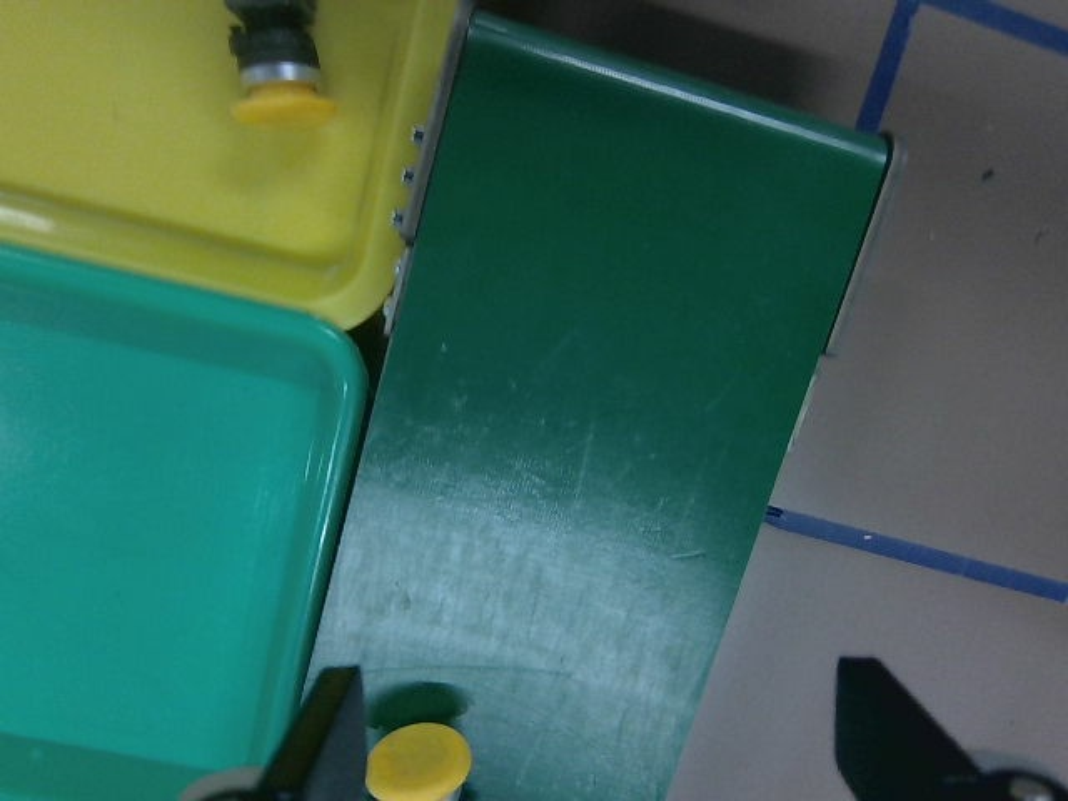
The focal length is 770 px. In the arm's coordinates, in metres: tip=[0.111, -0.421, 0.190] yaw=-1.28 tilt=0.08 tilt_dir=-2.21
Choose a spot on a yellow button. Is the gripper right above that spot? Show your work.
Yellow button: pixel (287, 100)
Spot straight below the gripper: (553, 505)
Gap right in the image ≈ -0.092 m
Gap up in the image ≈ 0.149 m
Image right, in the arm's axes = (cos(yaw), sin(yaw)) = (cos(-1.28), sin(-1.28)) = (0.287, -0.958)
Image up, in the arm's axes = (-sin(yaw), cos(yaw)) = (0.958, 0.287)
Move = gap right × image right + gap up × image up = -0.092 × (0.287, -0.958) + 0.149 × (0.958, 0.287) = (0.116, 0.131) m
Goal = tip + move = (0.111, -0.421) + (0.116, 0.131) = (0.227, -0.290) m
Length of the move = √(0.116² + 0.131²) = 0.175 m
Lined up (within 0.02 m)? 0.175 ≥ 0.02, so no
